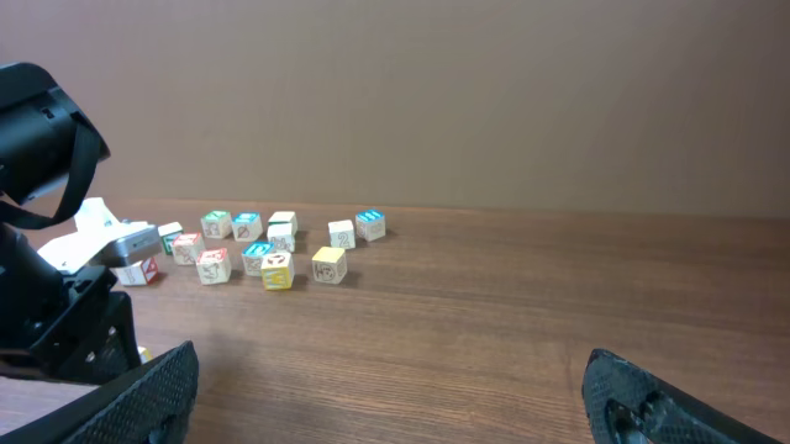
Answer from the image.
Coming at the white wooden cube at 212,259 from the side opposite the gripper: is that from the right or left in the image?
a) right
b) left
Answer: b
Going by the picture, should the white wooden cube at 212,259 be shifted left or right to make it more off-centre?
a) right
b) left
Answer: b
